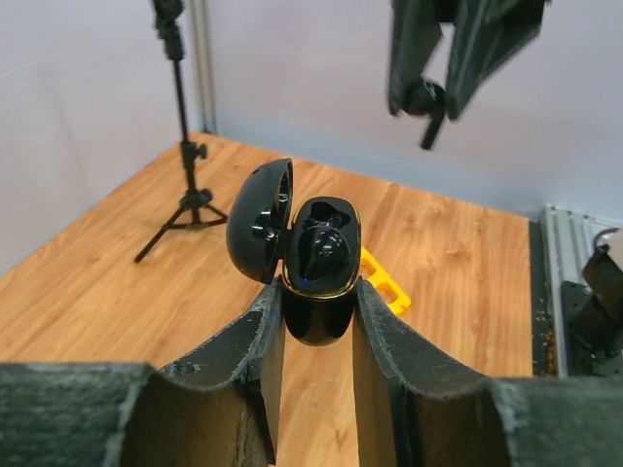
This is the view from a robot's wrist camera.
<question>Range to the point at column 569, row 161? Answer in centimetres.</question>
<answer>~73.0 cm</answer>
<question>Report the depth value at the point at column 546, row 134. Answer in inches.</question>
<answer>~28.2 in</answer>
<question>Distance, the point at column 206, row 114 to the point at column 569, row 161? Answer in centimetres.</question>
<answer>~73.2 cm</answer>
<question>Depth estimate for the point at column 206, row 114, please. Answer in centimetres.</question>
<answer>~93.6 cm</answer>
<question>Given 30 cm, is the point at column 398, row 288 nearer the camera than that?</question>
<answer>nope</answer>
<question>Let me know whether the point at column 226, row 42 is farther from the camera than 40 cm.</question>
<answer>yep</answer>
